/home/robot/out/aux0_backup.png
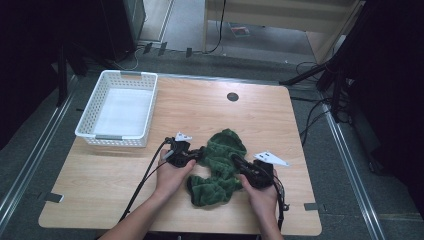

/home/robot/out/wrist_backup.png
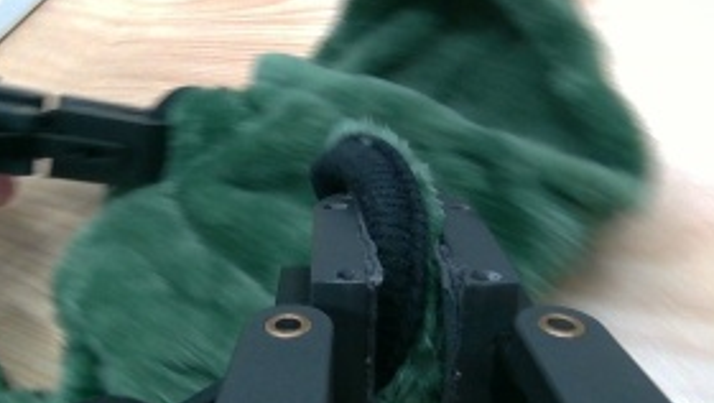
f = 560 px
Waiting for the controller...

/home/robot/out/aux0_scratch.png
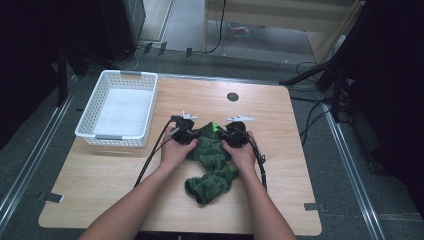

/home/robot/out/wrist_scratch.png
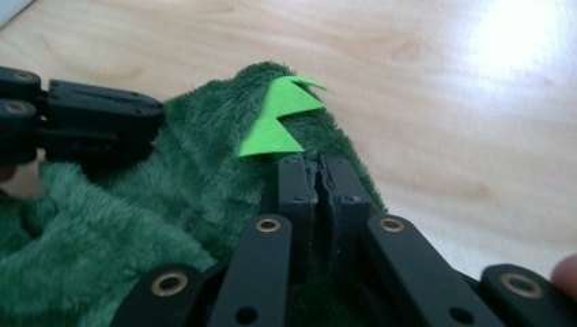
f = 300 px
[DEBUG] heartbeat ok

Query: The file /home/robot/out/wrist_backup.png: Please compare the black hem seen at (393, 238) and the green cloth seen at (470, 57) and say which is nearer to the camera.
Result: The black hem.
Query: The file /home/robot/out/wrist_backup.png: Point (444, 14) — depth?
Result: 0.186m.
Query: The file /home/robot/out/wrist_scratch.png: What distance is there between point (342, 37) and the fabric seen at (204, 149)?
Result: 0.099m.
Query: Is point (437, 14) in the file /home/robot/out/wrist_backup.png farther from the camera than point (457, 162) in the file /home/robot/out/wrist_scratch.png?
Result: Yes.
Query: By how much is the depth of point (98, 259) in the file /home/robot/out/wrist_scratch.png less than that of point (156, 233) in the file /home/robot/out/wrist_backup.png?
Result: 0.080m.
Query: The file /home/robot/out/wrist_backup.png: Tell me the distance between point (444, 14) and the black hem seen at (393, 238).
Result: 0.121m.
